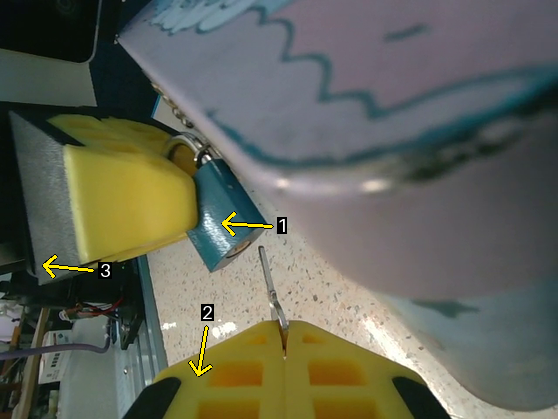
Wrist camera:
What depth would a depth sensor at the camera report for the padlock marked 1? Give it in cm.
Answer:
About 9.6 centimeters.
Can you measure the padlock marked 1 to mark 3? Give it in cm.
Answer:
Looks like 6.3 centimeters.
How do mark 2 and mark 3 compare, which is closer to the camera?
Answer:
Mark 2 is in front.
